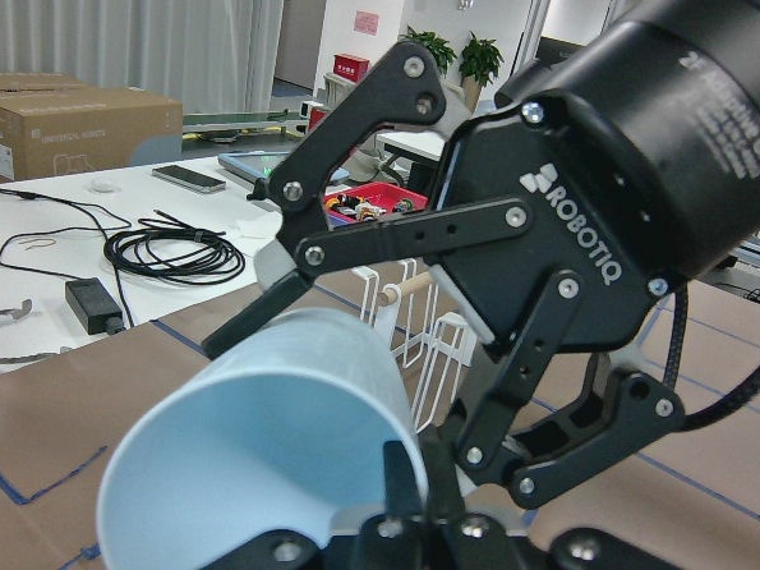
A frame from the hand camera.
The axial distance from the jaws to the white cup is 4.7 centimeters.
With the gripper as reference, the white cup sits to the left.
